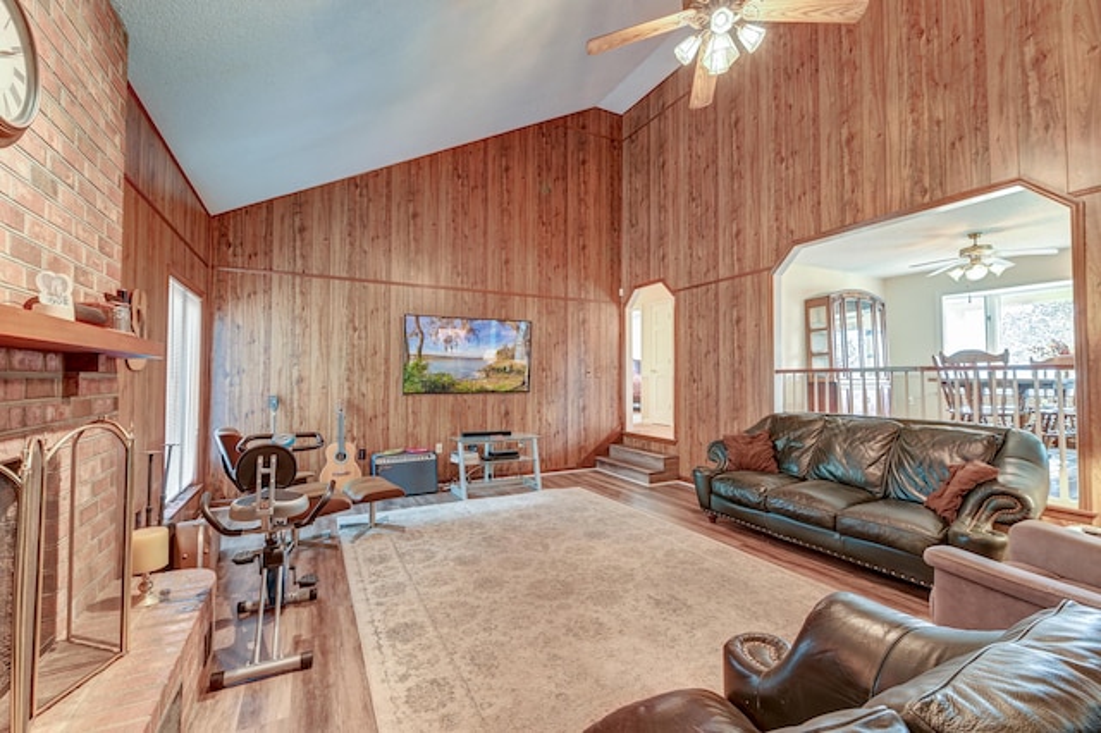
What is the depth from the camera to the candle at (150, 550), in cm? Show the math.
Edge pixels: (150, 526), (150, 573)
Actual size across the view ≈ 19.2 cm
Size in the image = 573 − 526 = 47 px
Focal length ≈ 470 px
Depth = focal length × actual size / size in the image = 470 × 19.2 / 47 = 192.0 cm
